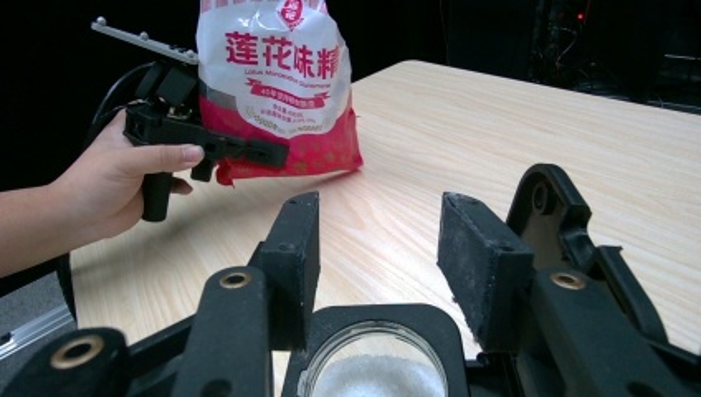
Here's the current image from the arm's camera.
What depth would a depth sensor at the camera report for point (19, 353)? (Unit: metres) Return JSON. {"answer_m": 1.082}
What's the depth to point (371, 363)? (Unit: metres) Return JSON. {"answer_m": 0.155}
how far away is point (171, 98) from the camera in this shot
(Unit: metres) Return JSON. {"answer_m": 0.300}
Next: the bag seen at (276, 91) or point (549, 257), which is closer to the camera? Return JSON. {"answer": "point (549, 257)"}
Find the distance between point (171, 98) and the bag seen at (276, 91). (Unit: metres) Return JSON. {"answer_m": 0.089}
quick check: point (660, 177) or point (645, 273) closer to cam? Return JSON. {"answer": "point (645, 273)"}
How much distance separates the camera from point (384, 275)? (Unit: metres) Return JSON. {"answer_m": 0.286}
